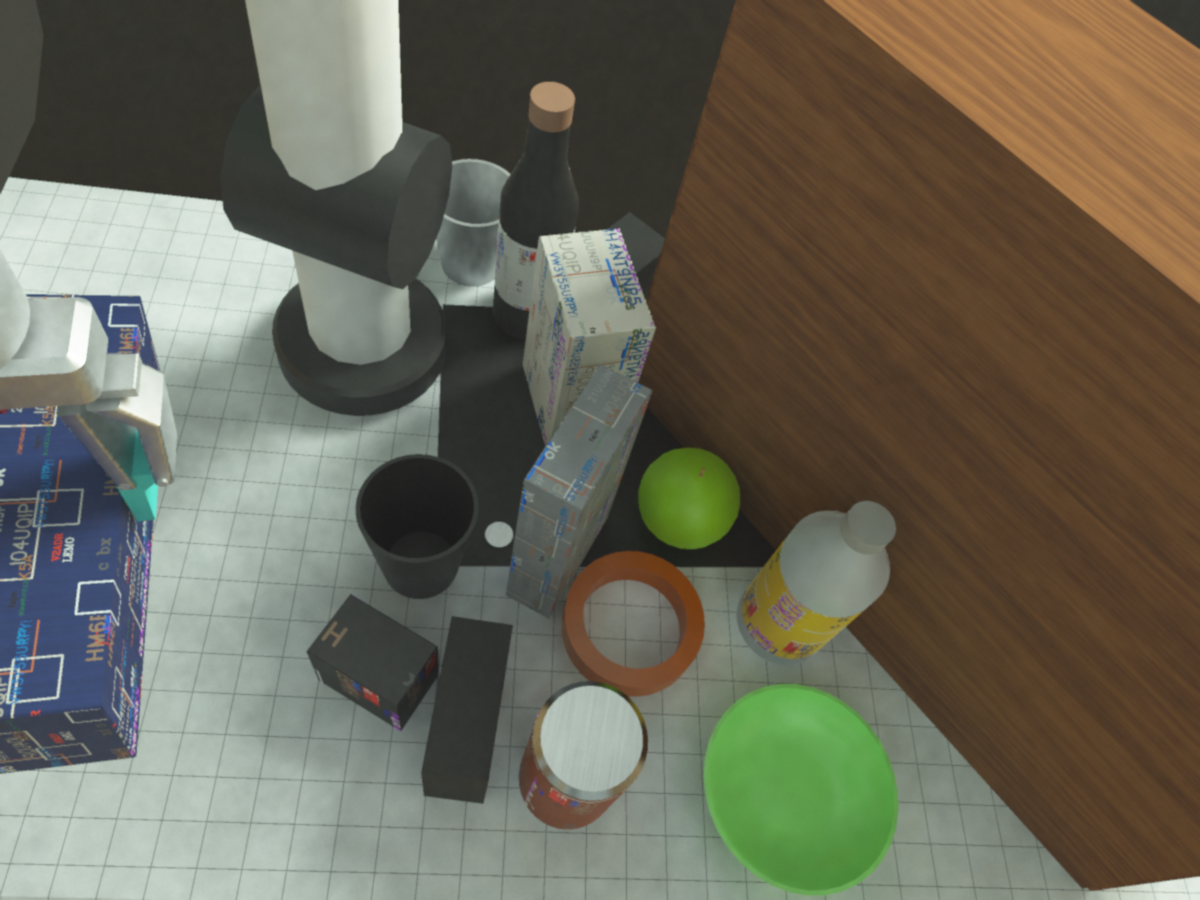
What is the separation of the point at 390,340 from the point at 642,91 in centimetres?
52.4

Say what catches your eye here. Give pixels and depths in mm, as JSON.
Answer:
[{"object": "coin", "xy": [499, 535], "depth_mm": 690}, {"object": "bowl", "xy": [801, 789], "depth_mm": 626}]

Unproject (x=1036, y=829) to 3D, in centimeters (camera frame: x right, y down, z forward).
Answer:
(30.6, 26.6, 63.1)

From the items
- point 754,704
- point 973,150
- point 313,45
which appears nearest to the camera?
point 973,150

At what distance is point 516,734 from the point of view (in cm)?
62.0

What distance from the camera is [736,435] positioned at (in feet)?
2.25

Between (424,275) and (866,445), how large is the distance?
43.2cm

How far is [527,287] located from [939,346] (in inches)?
13.87

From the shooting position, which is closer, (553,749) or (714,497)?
(553,749)

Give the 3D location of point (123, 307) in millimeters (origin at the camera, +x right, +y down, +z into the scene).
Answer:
(-239, -72, 452)

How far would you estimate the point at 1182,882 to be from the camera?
25.07 inches

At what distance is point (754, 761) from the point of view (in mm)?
631

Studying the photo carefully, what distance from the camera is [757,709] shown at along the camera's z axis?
2.090ft

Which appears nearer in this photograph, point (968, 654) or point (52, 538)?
point (52, 538)

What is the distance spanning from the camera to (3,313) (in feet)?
0.98

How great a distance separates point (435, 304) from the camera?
2.461 feet

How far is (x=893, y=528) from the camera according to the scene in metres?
0.54

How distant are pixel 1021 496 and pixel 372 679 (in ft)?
1.30
